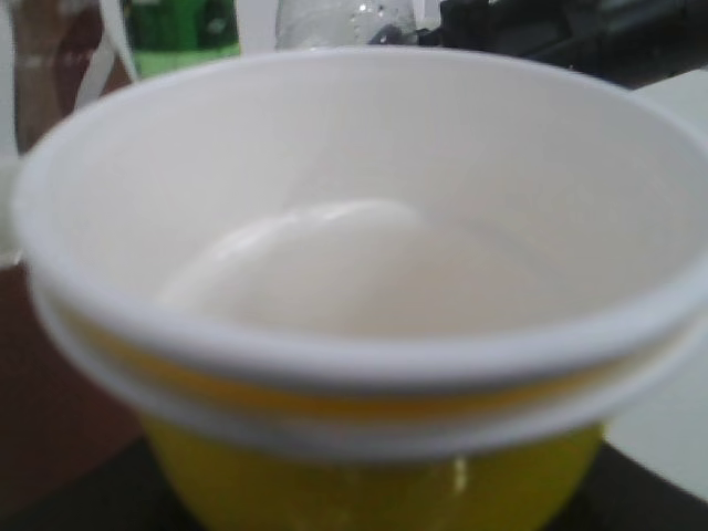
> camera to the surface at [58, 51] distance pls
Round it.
Close to 9 inches.
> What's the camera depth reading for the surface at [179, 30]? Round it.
The surface at [179, 30] sits about 11 inches away.
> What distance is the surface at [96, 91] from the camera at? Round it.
About 9 inches.
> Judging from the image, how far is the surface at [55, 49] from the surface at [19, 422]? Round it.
Somewhere around 6 inches.
